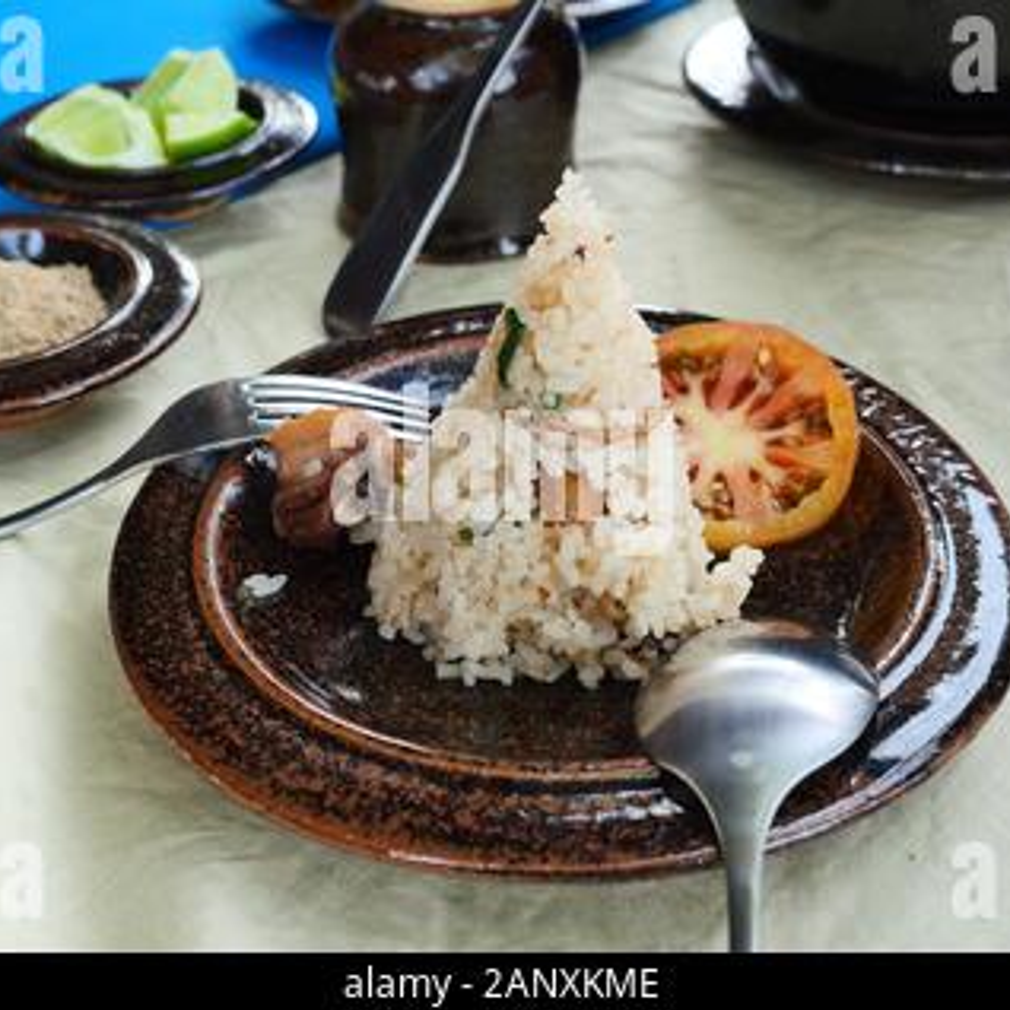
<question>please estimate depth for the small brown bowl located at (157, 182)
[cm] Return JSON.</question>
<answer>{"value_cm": 85.4}</answer>
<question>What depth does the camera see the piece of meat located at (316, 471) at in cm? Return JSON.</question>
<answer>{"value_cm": 65.9}</answer>
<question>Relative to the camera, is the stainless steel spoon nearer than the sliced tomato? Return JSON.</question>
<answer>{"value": true}</answer>
